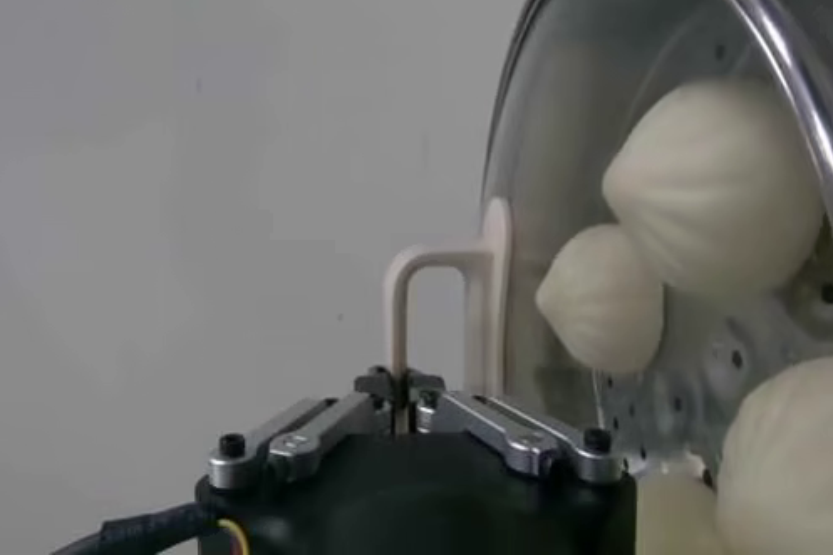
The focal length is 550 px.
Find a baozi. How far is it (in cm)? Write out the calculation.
Location: (600, 294)
Edges: (563, 249), (648, 361)
Span in pixels = √((648 - 563)² + (361 - 249)²) = 141 px
True span ≈ 6.9 cm
Depth = focal length × true span / span in pixels = 550 × 6.9 / 141 = 26.9 cm
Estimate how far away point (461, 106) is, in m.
0.518
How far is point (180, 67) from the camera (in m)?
0.517
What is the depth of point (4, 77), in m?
0.517
